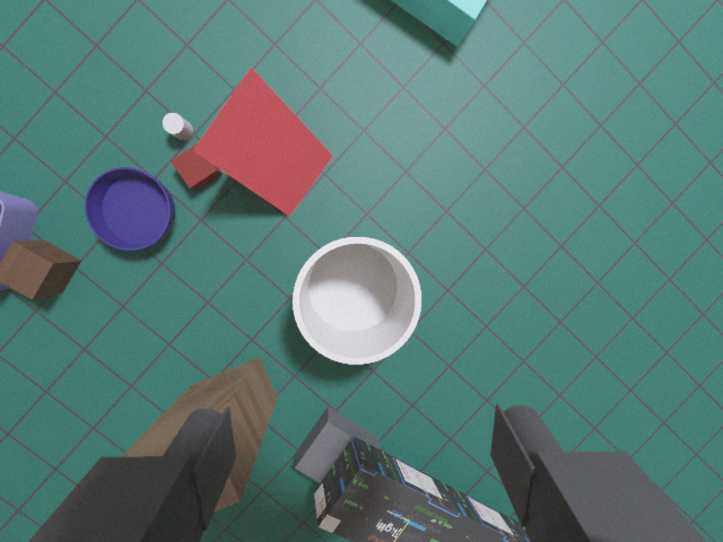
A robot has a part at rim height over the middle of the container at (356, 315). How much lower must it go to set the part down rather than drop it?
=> 7.4 centimeters
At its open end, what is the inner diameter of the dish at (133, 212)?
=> 6.5 centimeters
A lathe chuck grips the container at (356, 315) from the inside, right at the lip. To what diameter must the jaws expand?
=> 8.4 centimeters
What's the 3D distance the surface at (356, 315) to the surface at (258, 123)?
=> 18.0 centimeters
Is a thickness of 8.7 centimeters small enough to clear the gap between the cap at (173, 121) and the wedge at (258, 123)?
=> No
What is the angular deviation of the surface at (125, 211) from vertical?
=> 90°
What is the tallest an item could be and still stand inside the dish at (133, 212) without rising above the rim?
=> 1.6 centimeters
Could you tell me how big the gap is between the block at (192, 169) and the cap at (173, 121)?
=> 1.4 centimeters
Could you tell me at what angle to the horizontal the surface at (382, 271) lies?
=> 0°
